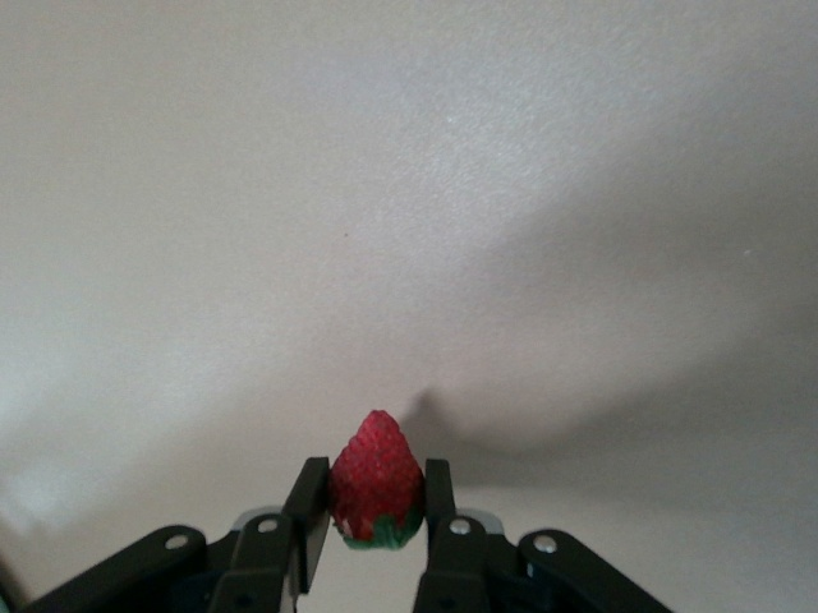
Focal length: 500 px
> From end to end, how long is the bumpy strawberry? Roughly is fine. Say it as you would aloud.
forty millimetres
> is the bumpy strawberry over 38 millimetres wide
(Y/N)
N
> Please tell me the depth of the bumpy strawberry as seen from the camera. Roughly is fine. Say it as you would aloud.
one hundred thirty-eight millimetres
